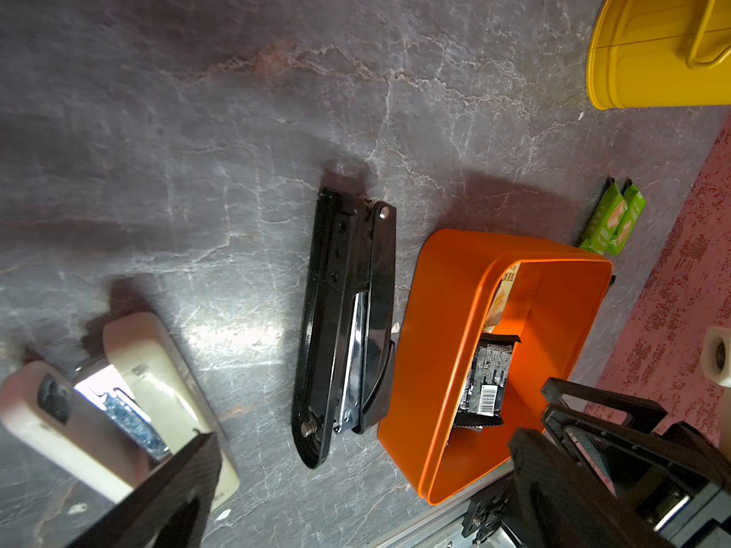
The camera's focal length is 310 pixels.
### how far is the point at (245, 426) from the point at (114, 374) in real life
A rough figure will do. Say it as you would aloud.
Nine centimetres

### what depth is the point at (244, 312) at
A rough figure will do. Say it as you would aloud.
Sixteen centimetres

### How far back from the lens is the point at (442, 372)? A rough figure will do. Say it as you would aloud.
Twenty centimetres

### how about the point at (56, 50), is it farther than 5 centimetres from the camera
Yes

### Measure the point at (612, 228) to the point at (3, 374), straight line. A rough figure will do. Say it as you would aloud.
Forty-nine centimetres

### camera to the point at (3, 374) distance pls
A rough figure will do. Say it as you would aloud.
Twelve centimetres

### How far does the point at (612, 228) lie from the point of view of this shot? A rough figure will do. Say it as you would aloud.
Thirty-six centimetres

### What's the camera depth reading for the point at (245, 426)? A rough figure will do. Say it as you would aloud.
Eighteen centimetres

